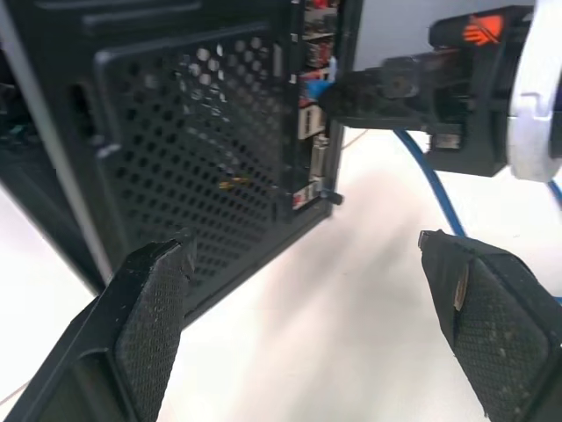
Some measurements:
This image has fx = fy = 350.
- For my depth test, please say which of the spot at pixel x=264, y=42 and the spot at pixel x=310, y=334 is the farther object.
- The spot at pixel x=310, y=334
- Give the depth of the spot at pixel x=386, y=306 relative to the camera.
- 23.9 cm
- What's the distance from my viewpoint to the spot at pixel x=488, y=168?
- 13.4 cm
- Along the viewing direction, how far away is the spot at pixel x=420, y=58?
- 11.2 cm
- camera to the spot at pixel x=421, y=239 distance pls
- 10.4 cm
- How far does the camera sit from the spot at pixel x=106, y=146?
- 12.8 cm
